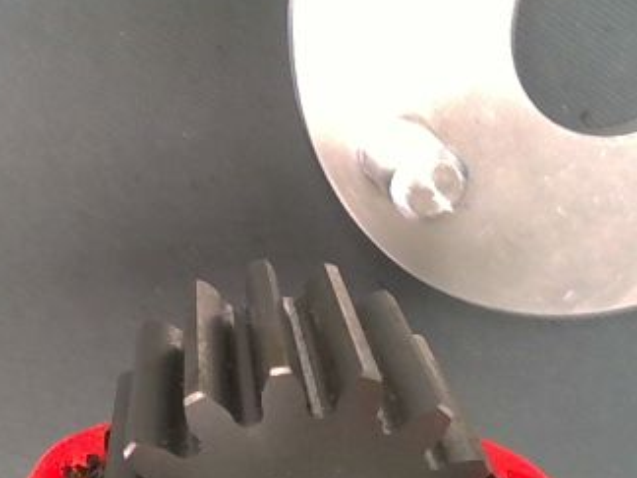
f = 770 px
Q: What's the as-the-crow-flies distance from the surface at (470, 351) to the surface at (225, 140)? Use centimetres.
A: 8.4 cm
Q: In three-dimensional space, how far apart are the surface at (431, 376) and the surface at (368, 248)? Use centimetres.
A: 10.3 cm
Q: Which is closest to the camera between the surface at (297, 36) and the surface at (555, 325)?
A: the surface at (297, 36)
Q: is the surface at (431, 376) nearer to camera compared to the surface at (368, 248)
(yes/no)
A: yes
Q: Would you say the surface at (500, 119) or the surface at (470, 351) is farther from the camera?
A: the surface at (470, 351)
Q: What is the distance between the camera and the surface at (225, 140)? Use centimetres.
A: 16.7 cm
